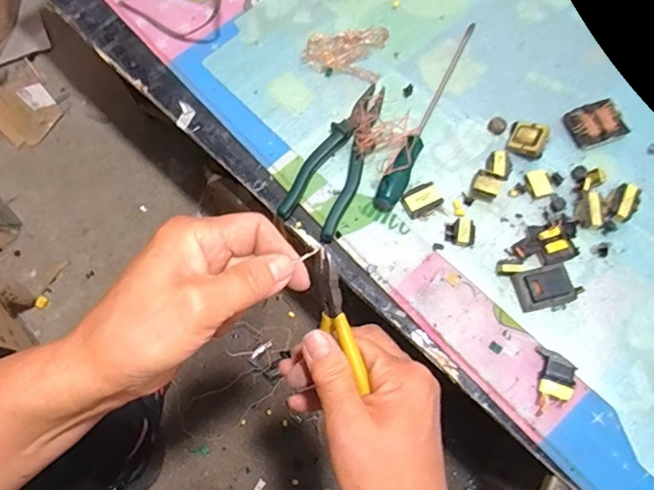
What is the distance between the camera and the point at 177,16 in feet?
2.129

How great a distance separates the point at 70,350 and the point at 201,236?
3.18 inches

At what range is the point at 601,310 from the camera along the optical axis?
19.68 inches

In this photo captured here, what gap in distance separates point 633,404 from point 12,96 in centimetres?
112.4

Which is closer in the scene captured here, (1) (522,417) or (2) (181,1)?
(1) (522,417)

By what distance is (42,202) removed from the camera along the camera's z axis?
87.9 cm

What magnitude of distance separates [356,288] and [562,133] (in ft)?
1.019

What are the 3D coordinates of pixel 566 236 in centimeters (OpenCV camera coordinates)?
(25.7, -0.9, 51.6)

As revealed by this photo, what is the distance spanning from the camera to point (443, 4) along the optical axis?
645 millimetres

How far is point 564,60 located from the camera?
2.001 feet

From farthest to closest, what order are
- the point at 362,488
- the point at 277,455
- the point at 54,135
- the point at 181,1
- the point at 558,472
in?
1. the point at 54,135
2. the point at 277,455
3. the point at 181,1
4. the point at 558,472
5. the point at 362,488

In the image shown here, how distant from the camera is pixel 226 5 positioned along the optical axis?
0.649m

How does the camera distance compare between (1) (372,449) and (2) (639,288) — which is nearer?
(1) (372,449)

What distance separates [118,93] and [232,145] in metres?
0.492

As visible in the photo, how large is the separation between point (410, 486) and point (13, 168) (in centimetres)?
95.9

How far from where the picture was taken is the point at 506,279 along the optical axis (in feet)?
1.711

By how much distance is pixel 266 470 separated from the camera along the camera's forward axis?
72.3 cm

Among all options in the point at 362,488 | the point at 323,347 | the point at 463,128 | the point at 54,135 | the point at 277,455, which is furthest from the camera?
the point at 54,135

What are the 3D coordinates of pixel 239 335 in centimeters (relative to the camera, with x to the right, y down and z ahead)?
(-14.2, 14.7, 78.0)

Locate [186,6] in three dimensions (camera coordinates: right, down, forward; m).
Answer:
(-0.192, -0.325, 0.657)

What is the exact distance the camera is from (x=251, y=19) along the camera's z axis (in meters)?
0.644

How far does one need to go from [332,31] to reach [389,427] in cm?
54.2

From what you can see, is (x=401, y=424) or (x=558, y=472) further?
(x=558, y=472)
